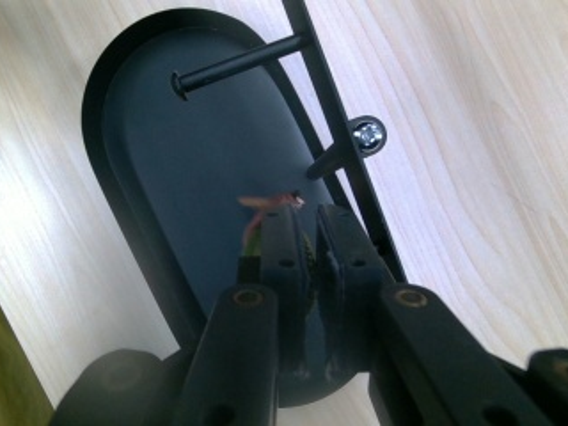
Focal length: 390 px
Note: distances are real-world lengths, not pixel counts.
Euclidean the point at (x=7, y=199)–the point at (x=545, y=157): 42.1 cm
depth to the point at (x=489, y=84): 29.8 cm
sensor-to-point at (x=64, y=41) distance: 29.0 cm
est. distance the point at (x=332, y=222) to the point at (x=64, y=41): 29.7 cm
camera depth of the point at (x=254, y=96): 29.3 cm
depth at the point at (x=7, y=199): 29.7 cm
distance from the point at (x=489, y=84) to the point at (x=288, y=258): 28.7 cm
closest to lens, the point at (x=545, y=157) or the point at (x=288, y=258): the point at (x=288, y=258)
